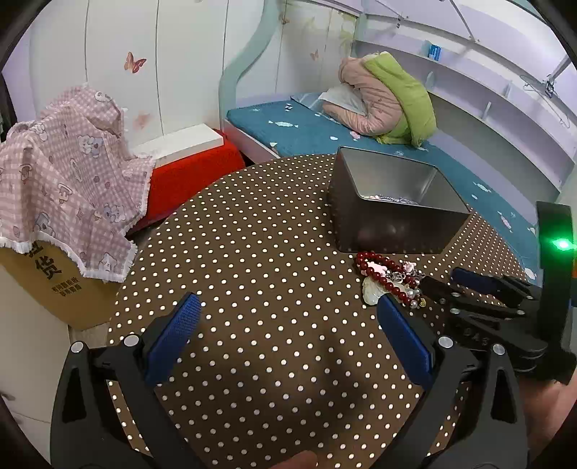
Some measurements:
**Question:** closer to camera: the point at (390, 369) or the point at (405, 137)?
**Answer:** the point at (390, 369)

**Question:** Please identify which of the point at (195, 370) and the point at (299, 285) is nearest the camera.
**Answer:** the point at (195, 370)

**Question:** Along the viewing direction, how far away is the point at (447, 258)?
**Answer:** 221 millimeters

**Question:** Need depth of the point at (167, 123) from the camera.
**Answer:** 1036 millimeters

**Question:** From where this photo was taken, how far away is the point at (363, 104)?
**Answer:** 1082 millimeters

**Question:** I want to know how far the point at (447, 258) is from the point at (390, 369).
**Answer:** 162 millimeters

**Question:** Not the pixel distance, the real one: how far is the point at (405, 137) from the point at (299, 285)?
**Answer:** 1310 millimeters

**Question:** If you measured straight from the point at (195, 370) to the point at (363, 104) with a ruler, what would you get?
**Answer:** 1368 millimeters

